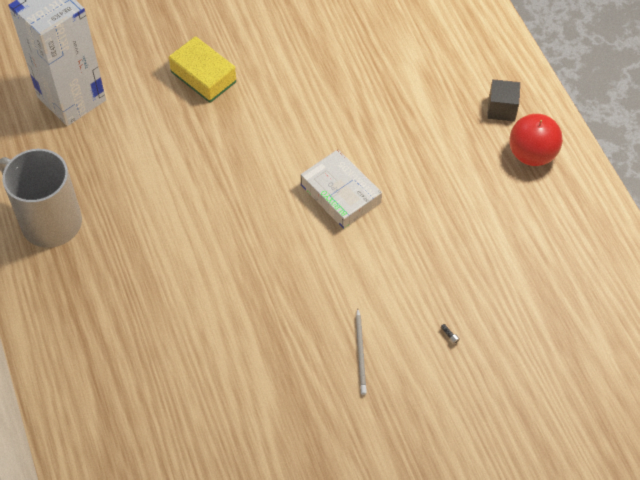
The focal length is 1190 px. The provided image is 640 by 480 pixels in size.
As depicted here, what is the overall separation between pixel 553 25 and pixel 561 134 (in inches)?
45.16

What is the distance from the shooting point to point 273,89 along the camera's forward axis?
1753mm

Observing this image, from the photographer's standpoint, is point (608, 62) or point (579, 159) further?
point (608, 62)

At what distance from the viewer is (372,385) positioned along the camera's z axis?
1.51 m

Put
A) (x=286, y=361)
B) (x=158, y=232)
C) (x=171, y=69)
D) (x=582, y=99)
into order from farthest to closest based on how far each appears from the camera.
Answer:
1. (x=582, y=99)
2. (x=171, y=69)
3. (x=158, y=232)
4. (x=286, y=361)

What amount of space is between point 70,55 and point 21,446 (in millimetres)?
548

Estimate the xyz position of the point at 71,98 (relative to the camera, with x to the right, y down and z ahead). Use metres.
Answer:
(-0.352, -0.200, 1.679)

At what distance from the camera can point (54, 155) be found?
1.55 m

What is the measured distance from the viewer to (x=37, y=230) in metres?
1.57

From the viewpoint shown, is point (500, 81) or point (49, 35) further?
point (500, 81)

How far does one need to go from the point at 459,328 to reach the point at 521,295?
0.10 m

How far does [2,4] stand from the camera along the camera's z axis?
1.84m

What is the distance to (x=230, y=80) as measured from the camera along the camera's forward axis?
5.714 ft

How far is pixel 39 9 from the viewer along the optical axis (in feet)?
5.15

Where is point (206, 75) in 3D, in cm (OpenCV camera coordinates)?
(-16.5, -23.9, 171.9)

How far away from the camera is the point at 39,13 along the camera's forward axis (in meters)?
1.57

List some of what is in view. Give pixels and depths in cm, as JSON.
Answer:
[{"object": "mug", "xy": [39, 182], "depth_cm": 161.4}, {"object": "sponge", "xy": [202, 69], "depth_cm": 172.5}]

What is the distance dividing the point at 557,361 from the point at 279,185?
0.45 meters
